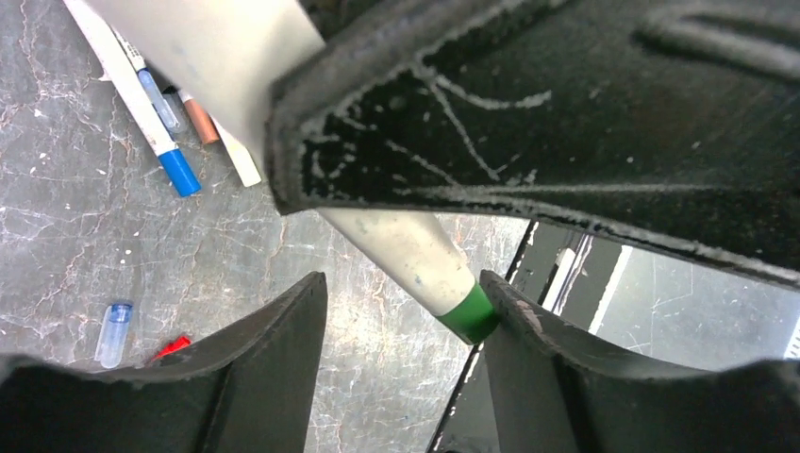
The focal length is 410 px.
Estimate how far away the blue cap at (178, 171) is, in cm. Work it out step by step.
True size ≈ 3.1 cm
Endpoints: (167, 152), (191, 193)
Apparent size = √((191 − 167)² + (193 − 152)²) = 48 px
Distance = focal length × true size / apparent size = 410 × 3.1 / 48 = 26.5 cm
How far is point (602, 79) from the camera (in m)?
0.040
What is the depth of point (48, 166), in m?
0.259
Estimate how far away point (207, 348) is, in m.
0.080
